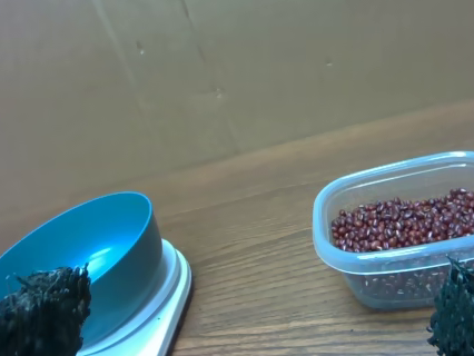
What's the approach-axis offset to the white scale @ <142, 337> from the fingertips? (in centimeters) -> Still 14.5 centimeters.
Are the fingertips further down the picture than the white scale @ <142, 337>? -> No.
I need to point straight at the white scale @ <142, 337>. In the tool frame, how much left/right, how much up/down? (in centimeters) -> It's 10.9 centimeters left and 20.3 centimeters down.
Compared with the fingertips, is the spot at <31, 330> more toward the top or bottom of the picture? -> The spot at <31, 330> is nearer the bottom of the picture than the fingertips.
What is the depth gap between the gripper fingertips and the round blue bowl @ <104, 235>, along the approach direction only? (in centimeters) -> About 25.7 centimeters.
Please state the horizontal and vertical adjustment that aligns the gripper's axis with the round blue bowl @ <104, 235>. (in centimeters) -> Go 18.6 centimeters left and 18.0 centimeters down.
